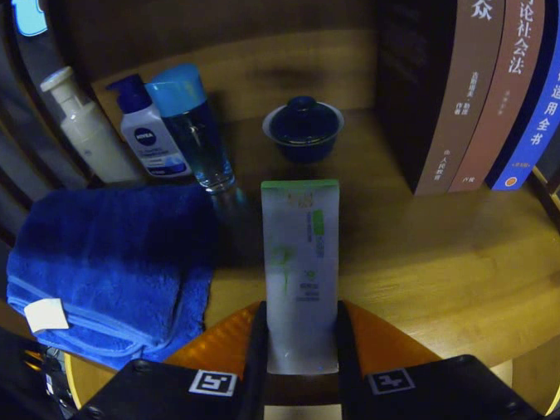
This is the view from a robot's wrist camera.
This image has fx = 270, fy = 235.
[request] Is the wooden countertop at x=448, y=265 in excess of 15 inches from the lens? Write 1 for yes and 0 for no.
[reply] 0
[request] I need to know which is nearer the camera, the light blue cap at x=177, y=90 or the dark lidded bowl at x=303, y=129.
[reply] the light blue cap
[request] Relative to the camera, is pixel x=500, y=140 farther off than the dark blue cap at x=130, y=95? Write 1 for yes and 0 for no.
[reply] 0
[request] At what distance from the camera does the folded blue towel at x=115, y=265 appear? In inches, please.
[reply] 6.0 inches
